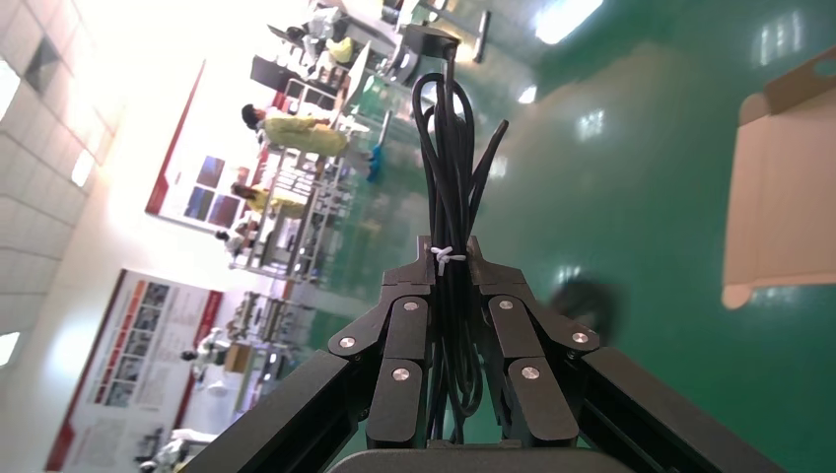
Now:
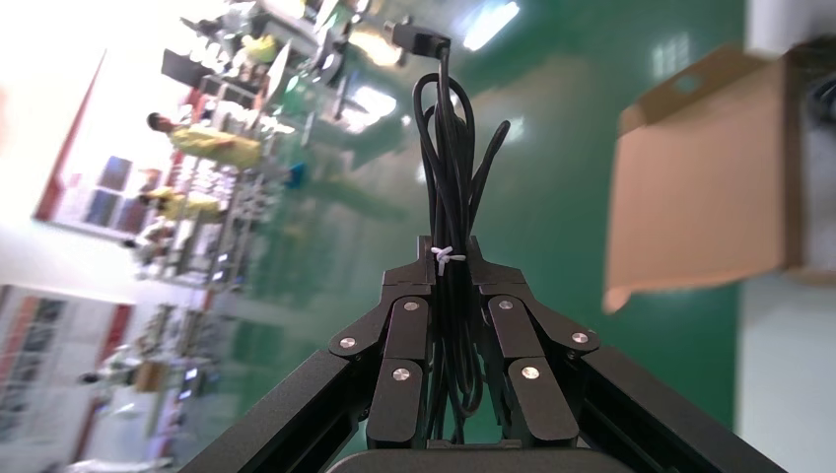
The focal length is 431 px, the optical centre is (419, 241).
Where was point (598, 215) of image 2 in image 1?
[711, 209]
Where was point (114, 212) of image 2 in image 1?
[210, 207]
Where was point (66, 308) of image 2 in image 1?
[168, 293]
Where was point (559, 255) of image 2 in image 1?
[665, 250]
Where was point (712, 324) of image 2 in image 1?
out of view
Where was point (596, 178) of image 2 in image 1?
[708, 171]
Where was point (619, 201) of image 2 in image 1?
[738, 194]
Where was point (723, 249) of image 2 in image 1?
out of view
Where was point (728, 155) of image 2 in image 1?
out of view
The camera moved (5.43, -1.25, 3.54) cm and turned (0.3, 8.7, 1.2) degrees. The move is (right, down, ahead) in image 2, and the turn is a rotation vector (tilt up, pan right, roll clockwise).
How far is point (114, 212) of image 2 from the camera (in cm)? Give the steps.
Match in image 1: (210, 207)
Lens distortion: small
With the camera's turn undone = (210, 207) rotated by (-0.3, -8.7, -1.2) degrees = (121, 212)
Parallax in x = 121 - 114 = 7 px, too small to triangulate
Depth ≈ 455.5 cm
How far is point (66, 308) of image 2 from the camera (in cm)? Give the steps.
Match in image 1: (168, 293)
Lens distortion: small
With the camera's turn undone = (168, 293) rotated by (-0.3, -8.7, -1.2) degrees = (72, 308)
Parallax in x = 72 - 66 = 6 px, too small to triangulate
Depth ≈ 441.6 cm
